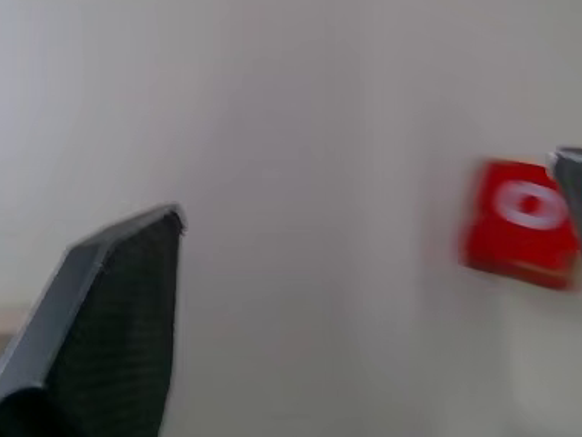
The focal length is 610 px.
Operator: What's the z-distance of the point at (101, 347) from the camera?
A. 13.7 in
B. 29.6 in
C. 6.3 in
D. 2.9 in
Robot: D.
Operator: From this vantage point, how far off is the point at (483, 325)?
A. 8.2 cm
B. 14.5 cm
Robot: B.
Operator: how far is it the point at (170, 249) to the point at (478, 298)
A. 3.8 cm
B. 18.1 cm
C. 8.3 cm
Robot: C.
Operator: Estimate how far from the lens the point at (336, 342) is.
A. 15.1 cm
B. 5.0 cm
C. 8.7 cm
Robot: A.
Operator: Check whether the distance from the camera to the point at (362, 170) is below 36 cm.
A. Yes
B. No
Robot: A.
